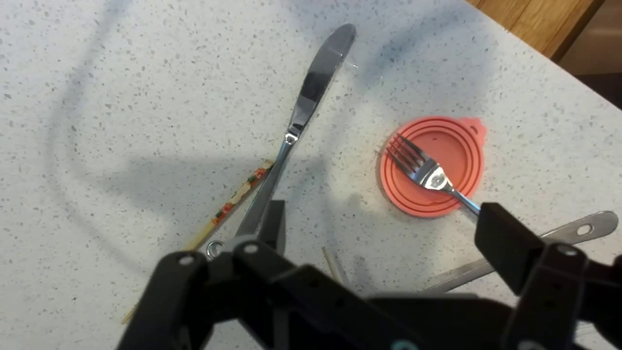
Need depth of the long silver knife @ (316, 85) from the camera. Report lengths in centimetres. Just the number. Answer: 30.0
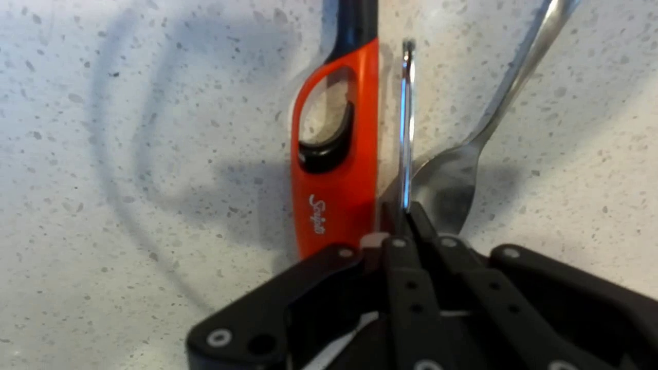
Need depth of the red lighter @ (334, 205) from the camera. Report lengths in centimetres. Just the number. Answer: 16.5
